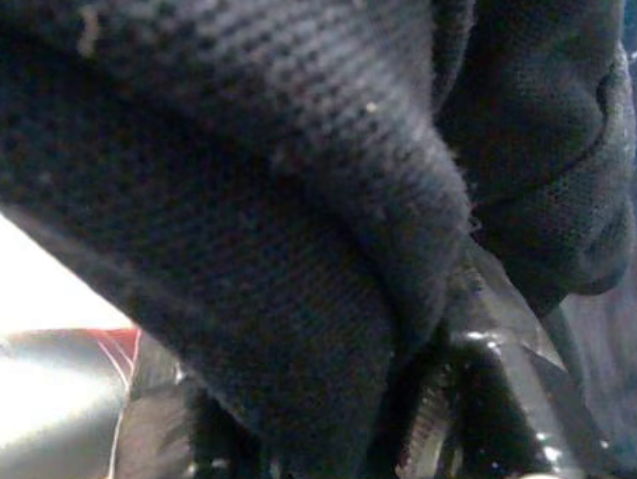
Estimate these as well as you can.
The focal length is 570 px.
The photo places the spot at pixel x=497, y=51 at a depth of seventy-two millimetres.
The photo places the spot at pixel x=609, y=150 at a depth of eighty-nine millimetres.
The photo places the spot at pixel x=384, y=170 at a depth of fifty-one millimetres.
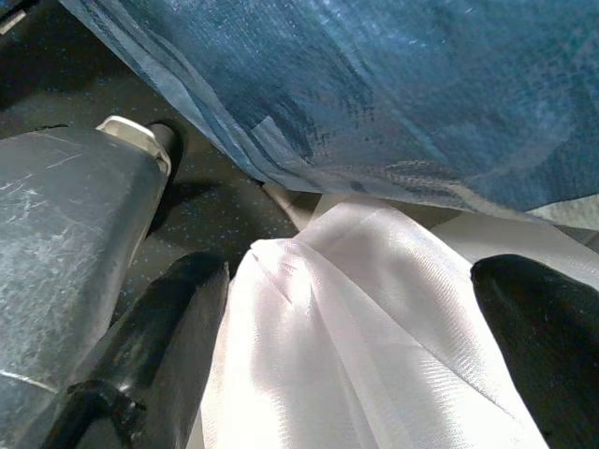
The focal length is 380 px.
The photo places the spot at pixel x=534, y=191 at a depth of one hundred eleven millimetres.
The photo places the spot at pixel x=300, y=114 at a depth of one hundred forty-nine millimetres.
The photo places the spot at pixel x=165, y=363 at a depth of sixty-two millimetres.
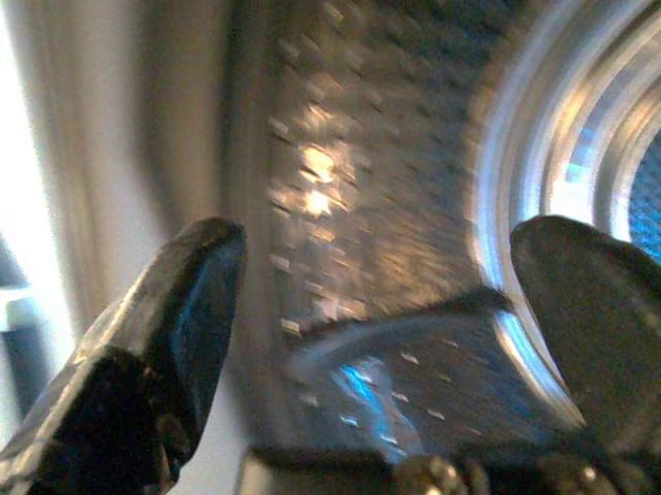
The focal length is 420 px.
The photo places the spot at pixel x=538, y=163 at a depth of four hundred seventy-nine millimetres.
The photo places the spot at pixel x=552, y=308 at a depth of eighty-six millimetres.
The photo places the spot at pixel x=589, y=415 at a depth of seventy-three millimetres.
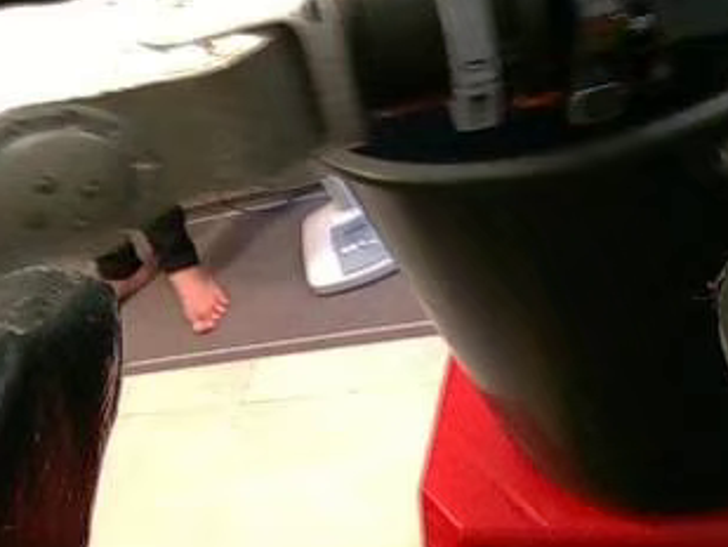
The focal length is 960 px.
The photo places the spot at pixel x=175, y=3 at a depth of two hundred nineteen millimetres.
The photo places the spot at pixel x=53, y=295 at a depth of eighty-three millimetres.
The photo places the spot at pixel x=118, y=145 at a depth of two hundred seventeen millimetres.
